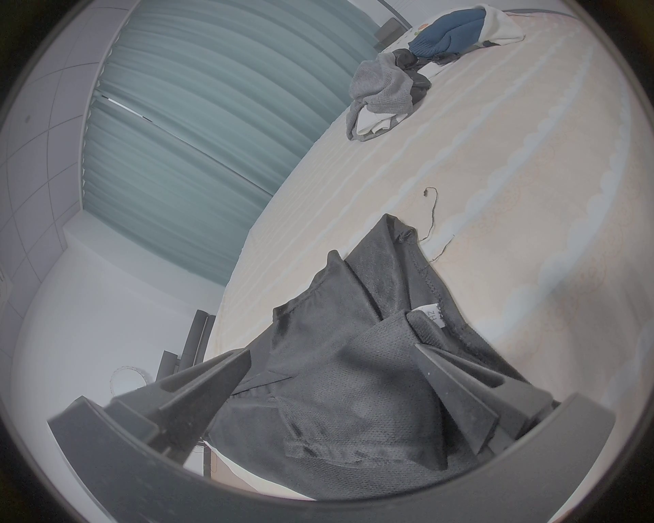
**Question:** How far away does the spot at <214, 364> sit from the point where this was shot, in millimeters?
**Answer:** 63 millimeters

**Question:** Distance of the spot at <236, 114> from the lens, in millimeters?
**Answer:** 987 millimeters

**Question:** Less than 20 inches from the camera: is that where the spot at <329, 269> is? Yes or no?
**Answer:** yes

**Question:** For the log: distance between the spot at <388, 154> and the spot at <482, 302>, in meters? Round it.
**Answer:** 0.25 meters

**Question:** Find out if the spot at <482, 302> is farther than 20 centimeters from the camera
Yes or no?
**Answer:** no

